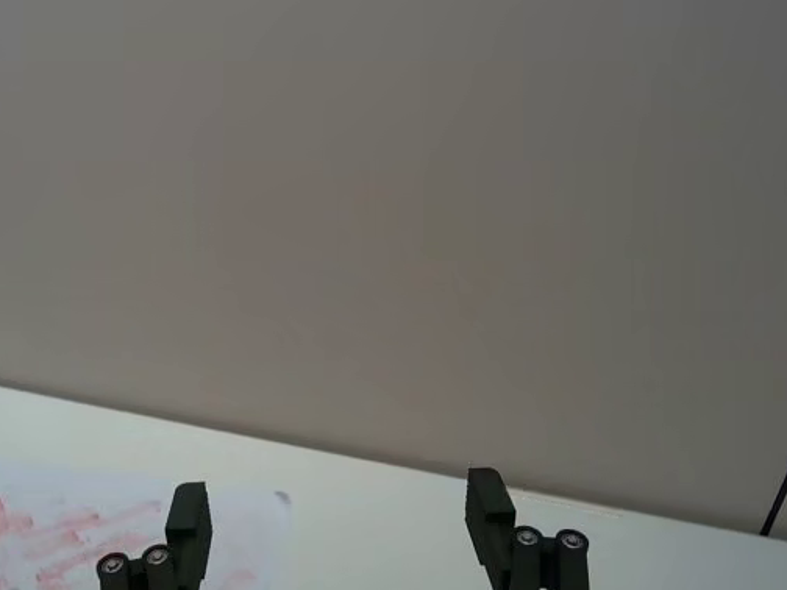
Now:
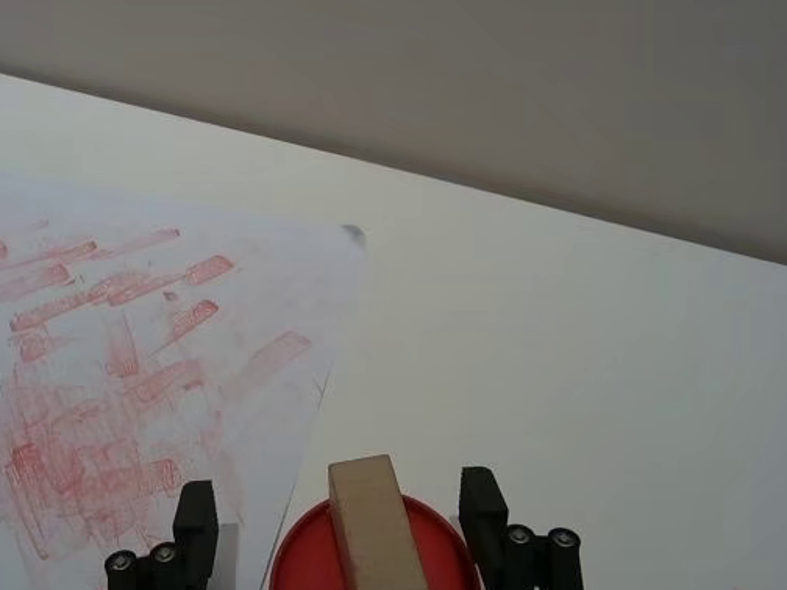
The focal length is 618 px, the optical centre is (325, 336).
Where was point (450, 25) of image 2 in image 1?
[333, 366]
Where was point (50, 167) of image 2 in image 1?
[65, 460]
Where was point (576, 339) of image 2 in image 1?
[431, 560]
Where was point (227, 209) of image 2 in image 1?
hidden
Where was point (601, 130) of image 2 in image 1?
[433, 422]
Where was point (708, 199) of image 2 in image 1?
[506, 461]
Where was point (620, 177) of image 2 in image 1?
[452, 450]
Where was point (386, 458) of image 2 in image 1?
out of view
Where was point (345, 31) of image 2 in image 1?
[271, 368]
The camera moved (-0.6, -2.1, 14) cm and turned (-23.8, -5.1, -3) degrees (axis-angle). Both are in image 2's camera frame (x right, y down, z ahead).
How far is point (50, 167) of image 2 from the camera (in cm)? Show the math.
Same point in image 1: (65, 460)
Lens distortion: small
Corrected for the turn = (65, 460) rotated by (23.8, 5.1, 3) degrees = (127, 187)
Disparity in x = 127 − 50 = 77 px
Pixels from centre = 127 − 325 = -198 px
Depth = (focal length × move right − pixels from centre × move ahead) / disparity = (618 × (-0.6) − (-198) × 14) / 77 = (-370.8 − (-2772)) / 77 = 2401.2 / 77 = 31.2 cm
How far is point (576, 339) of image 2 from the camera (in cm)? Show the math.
Same point in image 1: (431, 560)
Lens distortion: small
Corrected for the turn = (431, 560) rotated by (23.8, 5.1, 3) degrees = (476, 302)
Disparity in x = 476 − 576 = -100 px
Pixels from centre = 476 − 325 = 151 px
Depth = (focal length × move right − pixels from centre × move ahead) / disparity = (618 × (-0.6) − 151 × 14) / (-100) = (-370.8 − 2114) / (-100) = -2484.8 / (-100) = 24.8 cm
